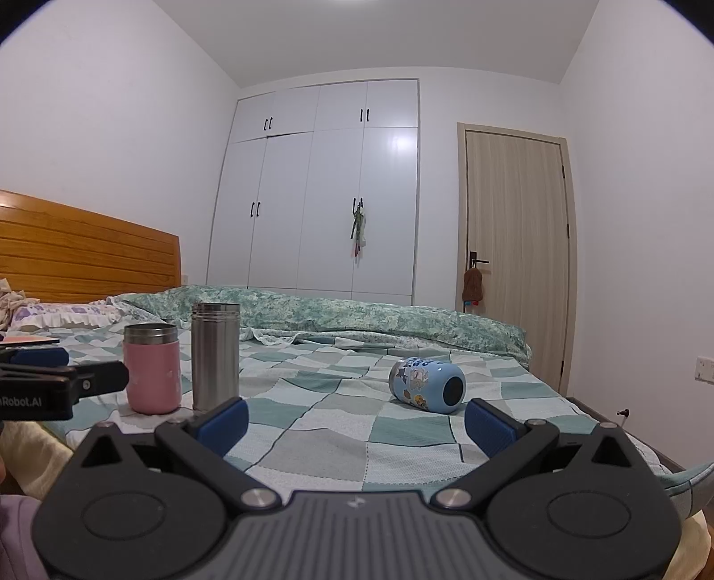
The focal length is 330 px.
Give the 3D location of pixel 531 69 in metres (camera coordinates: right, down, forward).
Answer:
(1.445, -2.136, 1.922)

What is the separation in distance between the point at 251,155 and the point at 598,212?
2.771 meters

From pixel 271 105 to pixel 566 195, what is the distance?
8.564 ft

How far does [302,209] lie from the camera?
244.9 centimetres

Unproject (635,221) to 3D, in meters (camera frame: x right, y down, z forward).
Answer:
(1.515, -0.552, 1.303)

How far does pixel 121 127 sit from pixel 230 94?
138.6 cm

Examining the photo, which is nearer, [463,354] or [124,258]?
[463,354]

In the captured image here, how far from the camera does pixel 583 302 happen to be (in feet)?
6.579

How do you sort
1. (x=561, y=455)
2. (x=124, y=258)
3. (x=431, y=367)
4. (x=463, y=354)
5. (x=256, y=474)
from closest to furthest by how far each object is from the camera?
(x=561, y=455) → (x=256, y=474) → (x=431, y=367) → (x=463, y=354) → (x=124, y=258)

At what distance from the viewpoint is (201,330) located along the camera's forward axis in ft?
1.189

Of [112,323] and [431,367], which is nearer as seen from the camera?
[431,367]

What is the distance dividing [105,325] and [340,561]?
1491 millimetres

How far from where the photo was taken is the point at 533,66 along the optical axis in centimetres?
187.8

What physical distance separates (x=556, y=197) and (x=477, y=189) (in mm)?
633

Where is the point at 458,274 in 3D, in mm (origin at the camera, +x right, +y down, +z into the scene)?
(681, -328, 2245)

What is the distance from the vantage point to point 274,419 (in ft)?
1.347

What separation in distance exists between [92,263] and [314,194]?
1.683 metres

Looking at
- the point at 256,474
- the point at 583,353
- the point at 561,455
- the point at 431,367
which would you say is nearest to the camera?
the point at 561,455

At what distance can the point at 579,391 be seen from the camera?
1946mm

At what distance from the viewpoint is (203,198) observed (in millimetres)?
2438

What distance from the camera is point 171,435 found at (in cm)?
7.6

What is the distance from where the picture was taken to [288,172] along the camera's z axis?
8.089 feet

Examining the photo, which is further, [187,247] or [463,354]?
[187,247]
